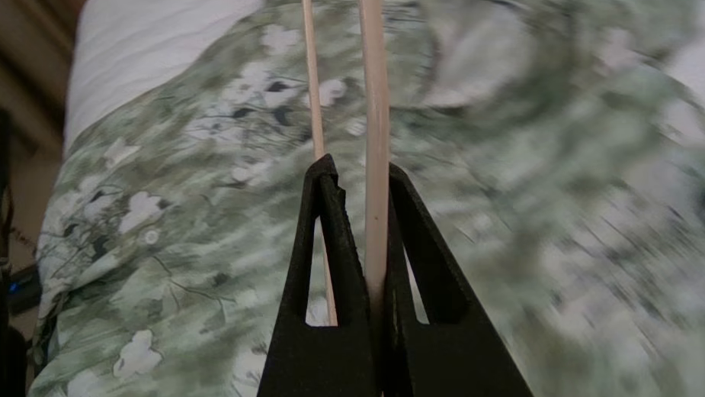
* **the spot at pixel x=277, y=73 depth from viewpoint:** 20.4 in
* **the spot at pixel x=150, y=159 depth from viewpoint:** 19.4 in
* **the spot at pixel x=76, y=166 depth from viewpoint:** 20.9 in
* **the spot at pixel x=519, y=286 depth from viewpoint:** 12.2 in
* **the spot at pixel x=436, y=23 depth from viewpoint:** 18.8 in
